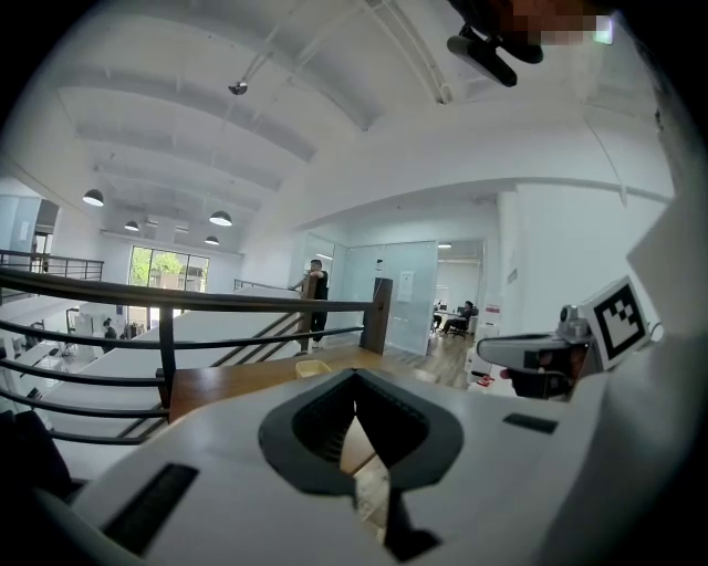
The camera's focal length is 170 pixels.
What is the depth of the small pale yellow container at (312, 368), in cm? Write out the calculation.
Actual size ≈ 13.1 cm
Opposite edges: (295, 371), (327, 364)
Apparent size = sqrt((327 - 295)^2 + (371 - 364)^2) = 33 px
Distance from the camera = focal length * actual size / apparent size = 170 * 13.1 / 33 = 67.5 cm
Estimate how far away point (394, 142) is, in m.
1.682
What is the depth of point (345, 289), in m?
4.615
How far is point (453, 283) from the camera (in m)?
5.119
